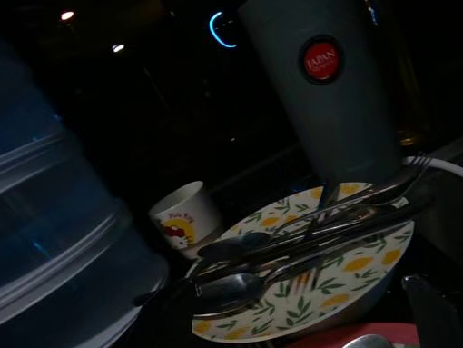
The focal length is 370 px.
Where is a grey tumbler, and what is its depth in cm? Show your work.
Pixel: (320, 82)
Edge pixels: (284, 105), (374, 61)
Size in the image = √((374 - 284)² + (105 - 61)²) = 100 px
Actual size ≈ 10.5 cm
Distance from the camera = focal length · actual size / size in the image = 370 · 10.5 / 100 = 38.9 cm
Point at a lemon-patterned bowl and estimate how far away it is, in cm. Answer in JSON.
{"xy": [367, 272], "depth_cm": 22.2}
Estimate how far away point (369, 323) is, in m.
0.222
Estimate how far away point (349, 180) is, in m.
0.432
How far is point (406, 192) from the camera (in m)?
0.264
